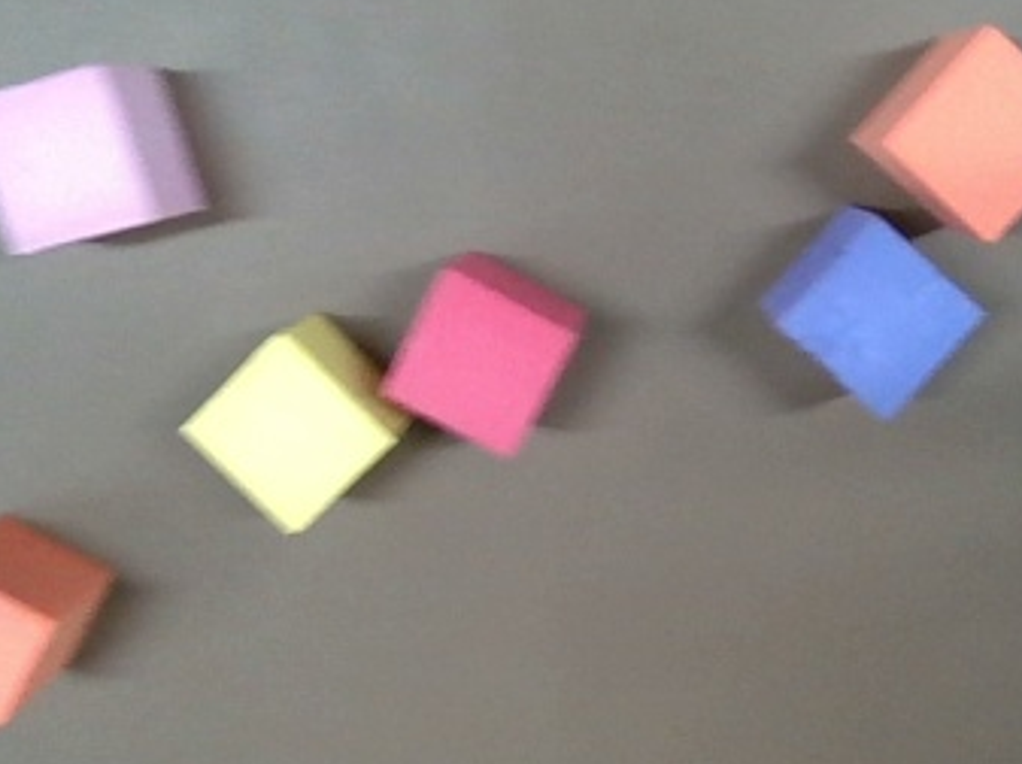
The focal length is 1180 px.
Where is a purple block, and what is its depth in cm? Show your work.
Pixel: (80, 156)
Opposite edges: (56, 73), (100, 234)
Size in pixels = √((100 − 56)² + (234 − 73)²) = 167 px
Physical size ≈ 6.3 cm
Distance from the camera = focal length × physical size / size in pixels = 1180 × 6.3 / 167 = 44.5 cm
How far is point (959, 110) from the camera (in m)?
0.457
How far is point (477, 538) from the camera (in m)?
0.561
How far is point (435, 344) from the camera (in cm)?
47.6
